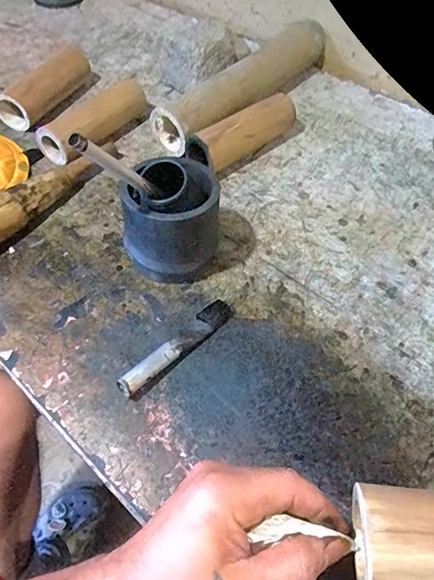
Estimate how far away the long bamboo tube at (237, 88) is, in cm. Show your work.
Edges: (157, 138), (325, 33)
True span ~ 32.5 cm
Span in the image = sqrt((325 - 157)**2 + (138 - 33)**2) = 198 px
Focal length ~ 420 px
Depth = focal length * true span / span in the image = 420 * 32.5 / 198 = 68.9 cm
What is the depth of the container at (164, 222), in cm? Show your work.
Edges: (192, 136), (192, 282)
True span ~ 16.0 cm
Span in the image = 282 - 136 = 146 px
Depth = focal length * true span / span in the image = 420 * 16.0 / 146 = 46.0 cm
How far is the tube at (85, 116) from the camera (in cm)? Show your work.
Edges: (42, 153), (143, 92)
True span ~ 17.7 cm
Span in the image = sqrt((143 - 42)**2 + (153 - 92)**2) = 118 px
Depth = focal length * true span / span in the image = 420 * 17.7 / 118 = 63.0 cm
